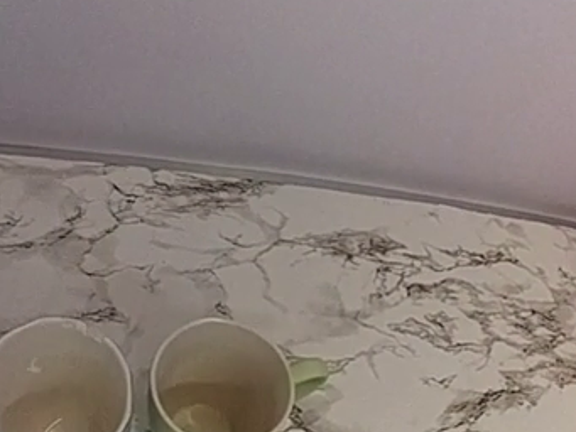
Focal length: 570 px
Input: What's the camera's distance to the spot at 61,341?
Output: 299 mm or so.
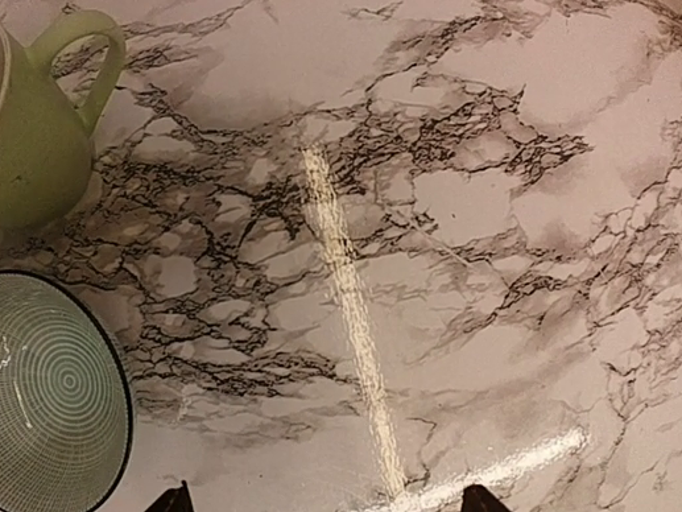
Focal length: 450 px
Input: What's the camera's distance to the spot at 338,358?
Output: 217 mm or so.
